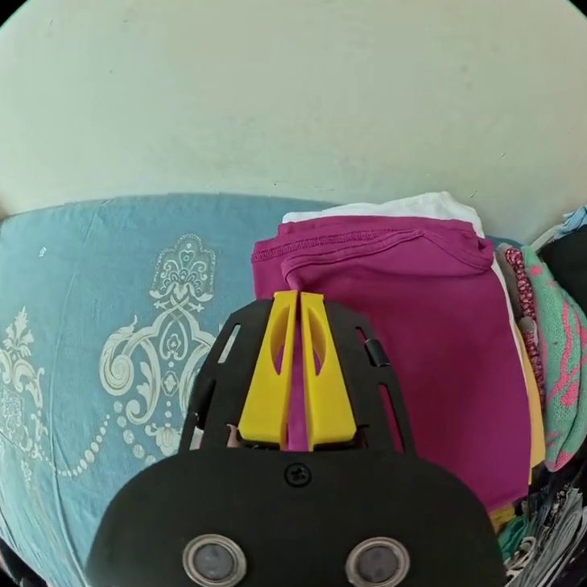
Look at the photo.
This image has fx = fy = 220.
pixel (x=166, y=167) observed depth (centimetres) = 40.6
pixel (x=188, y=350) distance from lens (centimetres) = 31.6
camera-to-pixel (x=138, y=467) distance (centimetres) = 22.7
